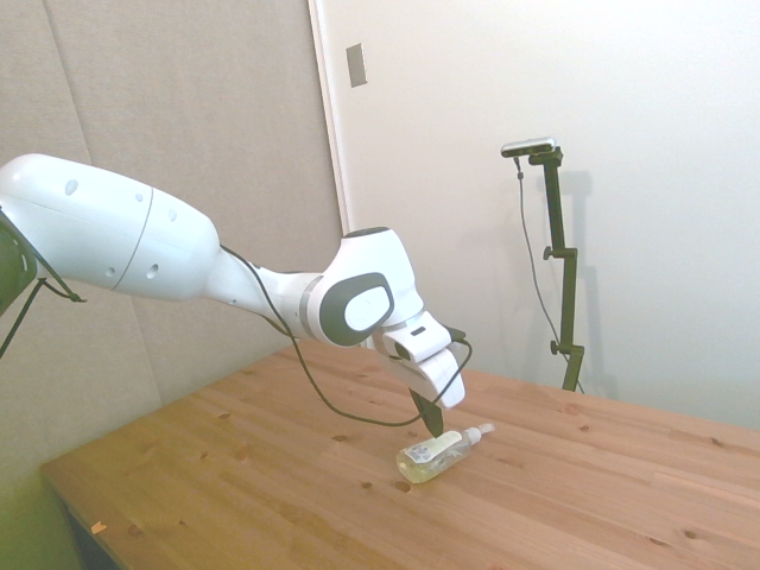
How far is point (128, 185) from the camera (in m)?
0.43
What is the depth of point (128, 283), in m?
0.44
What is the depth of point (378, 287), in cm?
59.1
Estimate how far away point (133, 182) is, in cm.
44.4
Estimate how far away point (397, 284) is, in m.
0.63
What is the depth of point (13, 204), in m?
0.38
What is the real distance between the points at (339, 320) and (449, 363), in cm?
16.4
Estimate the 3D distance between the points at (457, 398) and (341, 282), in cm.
22.2
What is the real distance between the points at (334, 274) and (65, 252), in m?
0.28
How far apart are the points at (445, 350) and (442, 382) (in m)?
0.04
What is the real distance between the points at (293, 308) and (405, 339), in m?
0.15
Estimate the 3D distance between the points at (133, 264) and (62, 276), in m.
0.07
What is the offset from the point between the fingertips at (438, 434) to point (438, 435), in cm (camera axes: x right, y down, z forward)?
-0.1, -0.1, -0.9
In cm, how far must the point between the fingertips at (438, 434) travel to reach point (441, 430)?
1.3
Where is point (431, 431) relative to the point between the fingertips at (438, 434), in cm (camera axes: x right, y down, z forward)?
-1.2, -0.7, -1.0
